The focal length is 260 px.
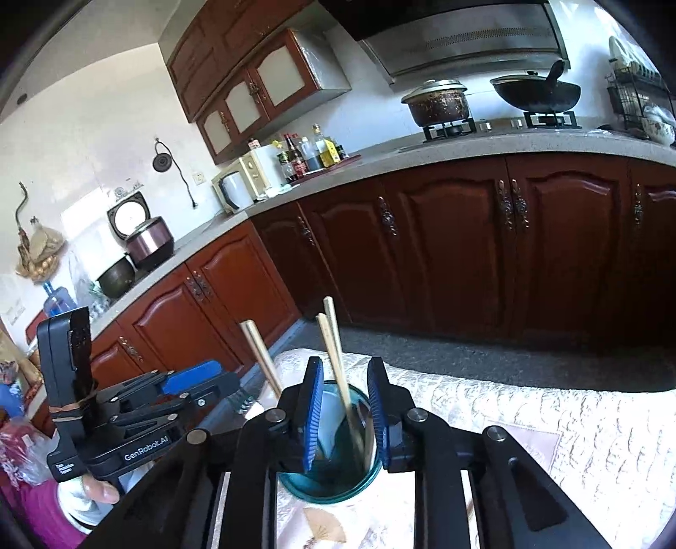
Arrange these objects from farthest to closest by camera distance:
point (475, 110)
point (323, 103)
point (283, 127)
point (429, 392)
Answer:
point (283, 127), point (323, 103), point (475, 110), point (429, 392)

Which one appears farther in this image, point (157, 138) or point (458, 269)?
point (157, 138)

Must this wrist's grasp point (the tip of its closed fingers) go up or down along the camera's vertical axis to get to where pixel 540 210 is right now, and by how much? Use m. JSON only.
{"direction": "up", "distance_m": 0.285}

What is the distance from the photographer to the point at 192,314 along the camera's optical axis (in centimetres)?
107.9

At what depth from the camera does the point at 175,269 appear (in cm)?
100.2

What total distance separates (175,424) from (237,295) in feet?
4.029

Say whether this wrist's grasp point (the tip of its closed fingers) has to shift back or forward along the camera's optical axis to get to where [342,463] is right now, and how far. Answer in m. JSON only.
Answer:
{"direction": "forward", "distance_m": 0.110}

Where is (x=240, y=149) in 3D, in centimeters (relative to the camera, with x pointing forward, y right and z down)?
(145.6, -67.4, -101.8)

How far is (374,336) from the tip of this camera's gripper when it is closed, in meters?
1.191

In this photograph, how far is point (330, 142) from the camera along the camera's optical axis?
1.117 meters

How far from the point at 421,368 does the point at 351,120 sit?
1.311 m

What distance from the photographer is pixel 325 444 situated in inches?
10.48

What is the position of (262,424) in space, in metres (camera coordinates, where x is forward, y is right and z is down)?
(0.073, -0.025, 0.039)

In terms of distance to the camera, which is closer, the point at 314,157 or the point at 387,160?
the point at 387,160

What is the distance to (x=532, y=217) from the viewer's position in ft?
1.824

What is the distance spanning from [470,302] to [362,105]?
1.117m

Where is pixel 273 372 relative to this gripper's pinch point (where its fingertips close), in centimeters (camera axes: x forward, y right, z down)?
(11.3, -6.6, 3.4)

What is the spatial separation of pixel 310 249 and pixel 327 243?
11.6 centimetres

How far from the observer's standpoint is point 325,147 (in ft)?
3.724

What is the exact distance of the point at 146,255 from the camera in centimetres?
95.3

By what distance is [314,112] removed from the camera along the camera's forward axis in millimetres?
1245

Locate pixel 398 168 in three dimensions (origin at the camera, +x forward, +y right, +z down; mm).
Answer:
(699, 174, -396)

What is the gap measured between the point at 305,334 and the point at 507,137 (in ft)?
4.545

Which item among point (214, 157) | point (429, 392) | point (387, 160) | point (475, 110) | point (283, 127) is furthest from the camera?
point (214, 157)

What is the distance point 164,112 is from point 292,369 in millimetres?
2002

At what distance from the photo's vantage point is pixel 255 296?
134.5 cm

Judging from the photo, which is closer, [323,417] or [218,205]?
[323,417]
